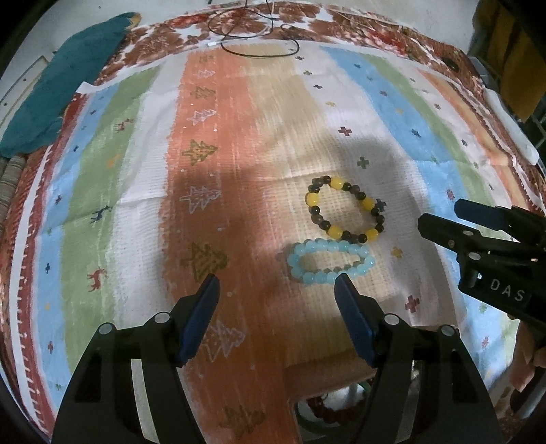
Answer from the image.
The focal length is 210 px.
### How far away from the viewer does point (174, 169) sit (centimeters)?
21.5 centimeters.

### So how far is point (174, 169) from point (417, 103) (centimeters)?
47.2 centimeters.

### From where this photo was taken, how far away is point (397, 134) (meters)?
0.262 meters.

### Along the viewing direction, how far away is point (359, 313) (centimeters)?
7.8 centimeters.

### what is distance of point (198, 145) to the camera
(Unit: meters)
0.231 meters.

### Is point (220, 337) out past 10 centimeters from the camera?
Yep.

